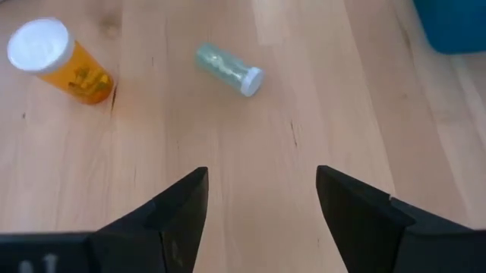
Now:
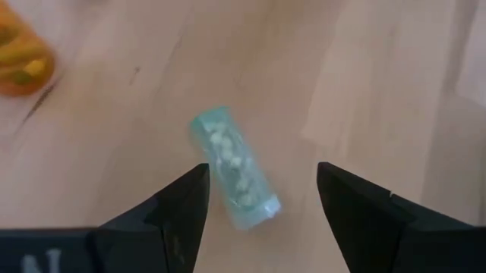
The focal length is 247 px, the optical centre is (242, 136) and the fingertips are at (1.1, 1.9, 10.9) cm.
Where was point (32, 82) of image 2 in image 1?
[106, 89]
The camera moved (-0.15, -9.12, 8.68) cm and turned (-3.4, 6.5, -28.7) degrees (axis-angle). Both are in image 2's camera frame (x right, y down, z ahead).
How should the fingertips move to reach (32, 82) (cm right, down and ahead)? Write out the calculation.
Same point in image 1: (106, 89)
Lens distortion: small
With the camera's turn undone = (106, 89) rotated by (3.4, -6.5, 28.7) degrees = (112, -2)
Disparity in y = -2 - 82 = -84 px
Pixels from centre = -2 - 136 = -138 px
Depth = (focal length * move down - pixels from centre * move ahead) / disparity = (247 * (-9.12) - (-138) * 8.68) / (-84) = (-2252.64 - (-1197.84)) / (-84) = -1054.8 / (-84) = 12.6 cm
Right of the camera ≈ -10.9 cm
Down from the camera ≈ -2.8 cm
Offset = (right, down, depth) - fingertips = (-10.9, -2.8, 12.6) - (1.1, 1.9, 10.9) = (-12.0, -4.7, 1.7) cm
Between the fingers? no
